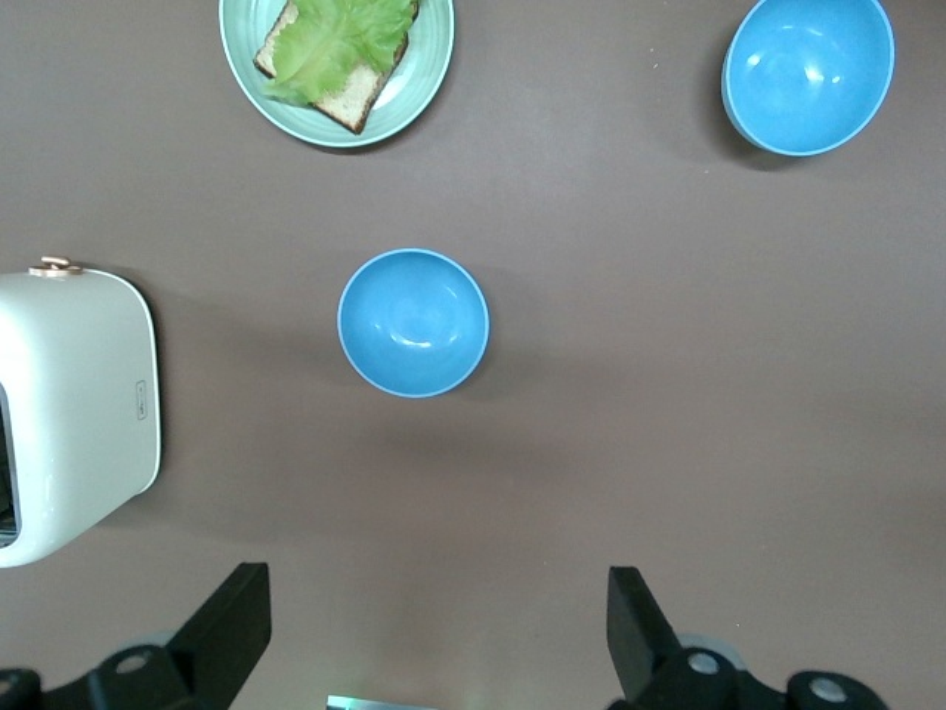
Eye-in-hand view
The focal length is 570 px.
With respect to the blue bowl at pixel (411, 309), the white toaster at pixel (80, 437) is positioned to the left in the frame.
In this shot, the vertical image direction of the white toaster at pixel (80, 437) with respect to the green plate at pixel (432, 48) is down.
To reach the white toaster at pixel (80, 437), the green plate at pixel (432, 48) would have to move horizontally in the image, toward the left.
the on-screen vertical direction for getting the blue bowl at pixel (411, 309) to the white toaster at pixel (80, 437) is down
